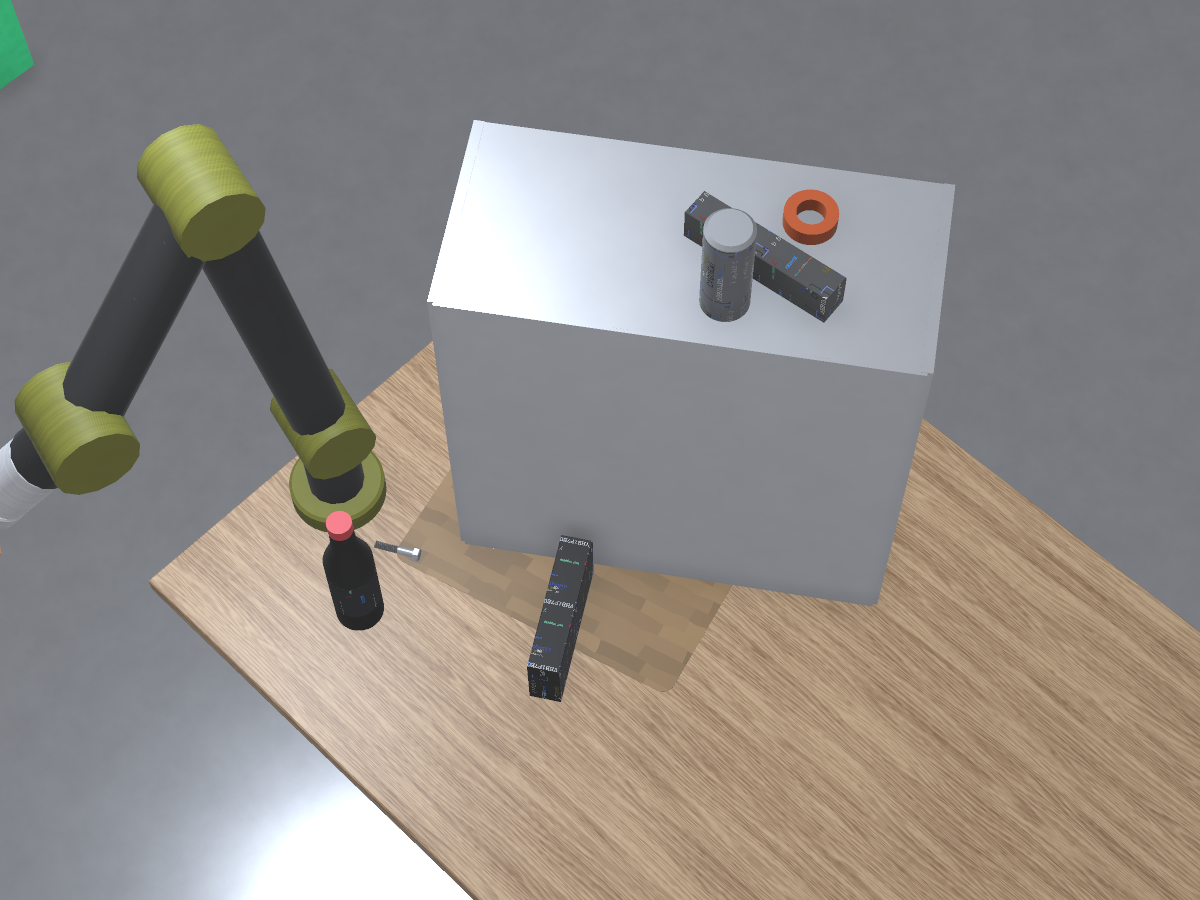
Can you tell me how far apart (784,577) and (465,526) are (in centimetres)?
39.9

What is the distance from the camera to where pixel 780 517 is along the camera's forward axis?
2.49m

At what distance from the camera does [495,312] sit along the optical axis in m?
2.22

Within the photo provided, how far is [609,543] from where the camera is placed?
8.618 feet

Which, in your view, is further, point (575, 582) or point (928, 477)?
point (928, 477)

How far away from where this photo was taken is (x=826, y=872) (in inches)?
97.79

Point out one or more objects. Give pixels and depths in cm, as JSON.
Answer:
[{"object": "bottle", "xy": [351, 575], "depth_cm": 251.5}]

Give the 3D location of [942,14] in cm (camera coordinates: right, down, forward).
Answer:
(68.0, -86.5, 424.7)

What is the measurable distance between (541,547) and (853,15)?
194.8 centimetres

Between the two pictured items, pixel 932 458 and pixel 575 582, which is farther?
pixel 932 458

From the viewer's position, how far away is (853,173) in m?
2.30

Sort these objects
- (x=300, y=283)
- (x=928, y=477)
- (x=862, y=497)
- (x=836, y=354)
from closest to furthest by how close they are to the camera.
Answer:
(x=836, y=354)
(x=862, y=497)
(x=928, y=477)
(x=300, y=283)

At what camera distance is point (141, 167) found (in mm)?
2108

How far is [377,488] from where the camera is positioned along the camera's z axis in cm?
269.9

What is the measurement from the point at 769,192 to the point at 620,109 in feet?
6.20

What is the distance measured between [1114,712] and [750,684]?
17.29 inches

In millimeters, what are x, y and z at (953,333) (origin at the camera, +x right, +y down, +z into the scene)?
(641, -211, 3877)

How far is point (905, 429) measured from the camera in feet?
7.46
